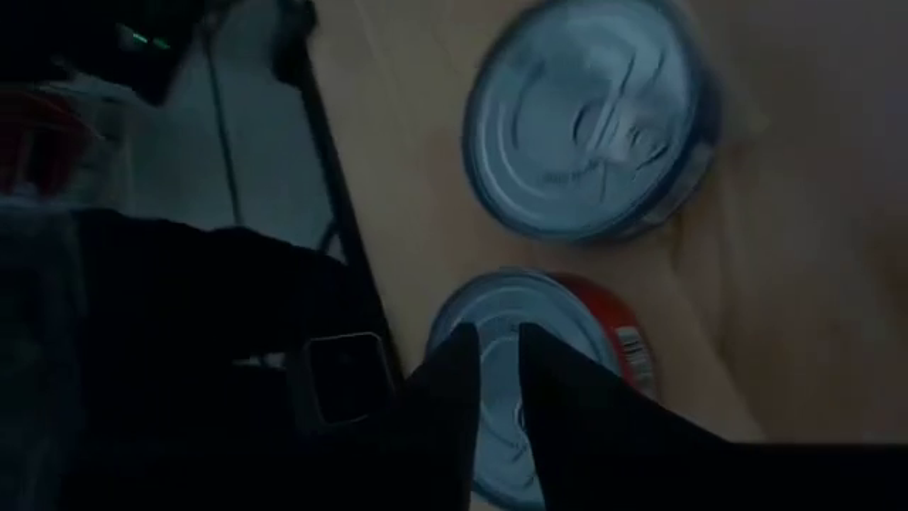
**Relative to the gripper, where exactly is the can @ (x=590, y=119): left/right, above/below, ahead/behind?**
Right: 32 mm, then up: 46 mm, then forward: 56 mm.

